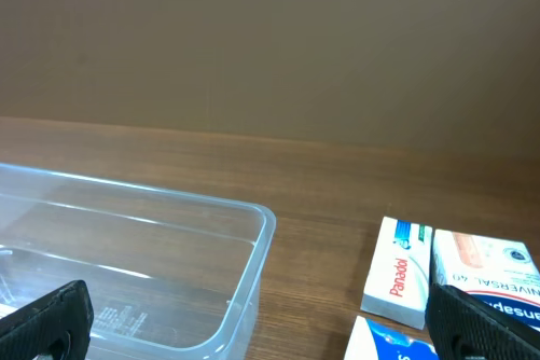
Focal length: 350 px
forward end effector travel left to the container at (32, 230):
21.0 cm.
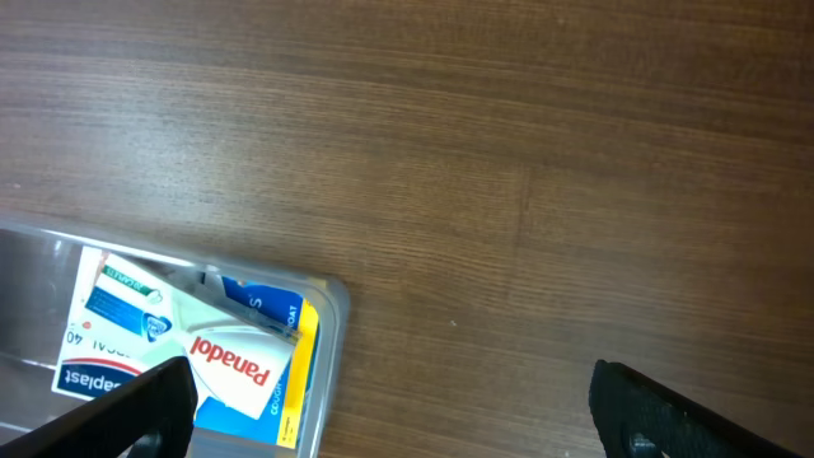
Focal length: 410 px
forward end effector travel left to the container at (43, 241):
20.4 cm.
